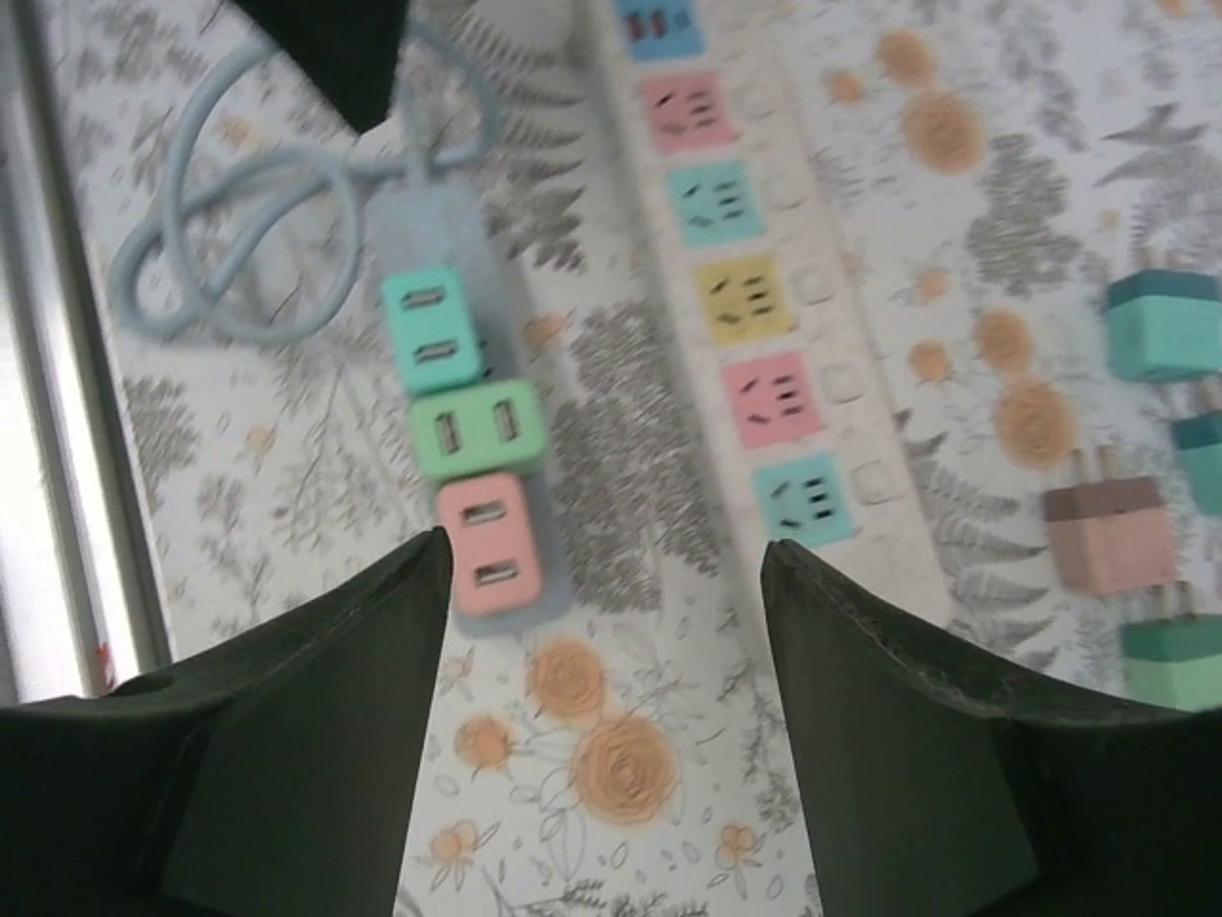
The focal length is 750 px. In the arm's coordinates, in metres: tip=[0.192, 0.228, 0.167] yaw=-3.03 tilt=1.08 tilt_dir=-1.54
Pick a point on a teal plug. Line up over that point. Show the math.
Teal plug: pixel (1165, 314)
Going straight down, the gripper lands at: (558, 580)
Error right in the picture ~ 0.267 m
Error up in the picture ~ 0.119 m
Picture right, in the arm's axes = (cos(yaw), sin(yaw)) = (cos(-3.03), sin(-3.03)) = (-0.994, -0.111)
Picture up, in the arm's axes = (-sin(yaw), cos(yaw)) = (0.111, -0.994)
Move = error right * picture right + error up * picture up = 0.267 * (-0.994, -0.111) + 0.119 * (0.111, -0.994) = (-0.252, -0.148) m
Goal = tip + move = (0.192, 0.228) + (-0.252, -0.148) = (-0.060, 0.080) m
Distance to move = sqrt((-0.252)**2 + (-0.148)**2) = 0.292 m
Lined up already (within 0.02 m)? 0.292 >= 0.02, so no
